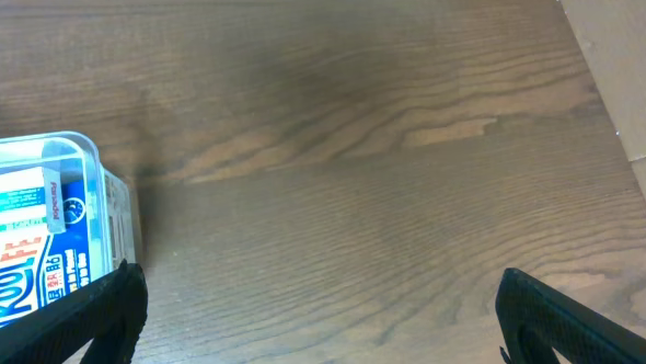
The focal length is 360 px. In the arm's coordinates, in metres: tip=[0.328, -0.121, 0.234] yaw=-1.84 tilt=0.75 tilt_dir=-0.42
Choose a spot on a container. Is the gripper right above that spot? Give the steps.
Container: pixel (50, 146)
Going straight down, the gripper lands at: (282, 283)
Offset right in the picture ≈ -0.170 m
Offset up in the picture ≈ 0.091 m
Picture right, in the arm's axes = (cos(yaw), sin(yaw)) = (cos(-1.84), sin(-1.84)) = (-0.266, -0.964)
Picture up, in the arm's axes = (-sin(yaw), cos(yaw)) = (0.964, -0.266)
Move = offset right × picture right + offset up × picture up = -0.170 × (-0.266, -0.964) + 0.091 × (0.964, -0.266) = (0.133, 0.140) m
New position = tip + move = (0.328, -0.121) + (0.133, 0.140) = (0.461, 0.019) m
Distance to move = √(0.133² + 0.140²) = 0.193 m
Lined up (within 0.02 m)? 0.193 ≥ 0.02, so no
